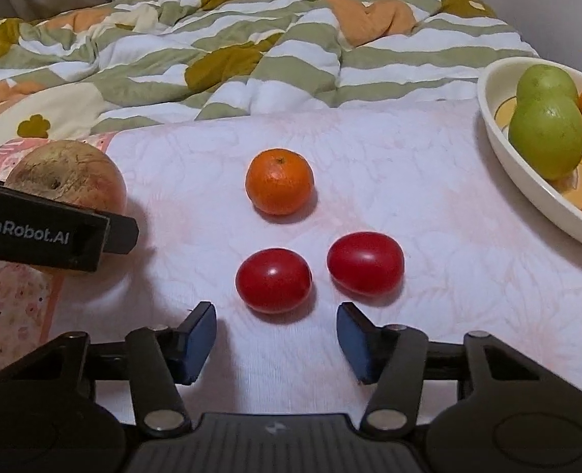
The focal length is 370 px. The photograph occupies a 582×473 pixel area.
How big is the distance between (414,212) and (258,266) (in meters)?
0.10

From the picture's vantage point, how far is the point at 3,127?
54.3cm

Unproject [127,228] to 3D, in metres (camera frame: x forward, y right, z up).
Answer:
(0.155, -0.071, 0.003)

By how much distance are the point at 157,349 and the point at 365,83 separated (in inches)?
24.84

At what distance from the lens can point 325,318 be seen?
0.17 metres

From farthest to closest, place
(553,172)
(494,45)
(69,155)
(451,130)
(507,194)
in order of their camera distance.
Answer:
(494,45) → (451,130) → (507,194) → (553,172) → (69,155)

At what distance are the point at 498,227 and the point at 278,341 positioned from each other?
0.452 ft

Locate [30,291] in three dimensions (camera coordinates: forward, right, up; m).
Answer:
(0.184, -0.152, -0.034)

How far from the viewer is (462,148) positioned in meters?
0.23

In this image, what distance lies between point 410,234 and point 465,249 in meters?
0.03

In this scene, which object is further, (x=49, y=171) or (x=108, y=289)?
(x=108, y=289)

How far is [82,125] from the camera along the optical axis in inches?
22.78

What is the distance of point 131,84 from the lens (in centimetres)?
61.2

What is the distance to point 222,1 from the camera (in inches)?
34.35

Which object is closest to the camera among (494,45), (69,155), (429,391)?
(429,391)

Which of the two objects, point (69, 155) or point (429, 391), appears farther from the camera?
point (69, 155)

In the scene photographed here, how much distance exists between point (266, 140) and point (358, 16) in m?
0.63

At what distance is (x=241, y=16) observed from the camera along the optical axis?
30.44 inches

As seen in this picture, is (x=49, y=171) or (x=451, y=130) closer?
(x=49, y=171)

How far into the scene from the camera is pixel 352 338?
0.12 metres

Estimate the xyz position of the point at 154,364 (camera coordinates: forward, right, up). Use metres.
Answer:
(0.079, -0.030, -0.029)

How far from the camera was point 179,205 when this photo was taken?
0.710 ft
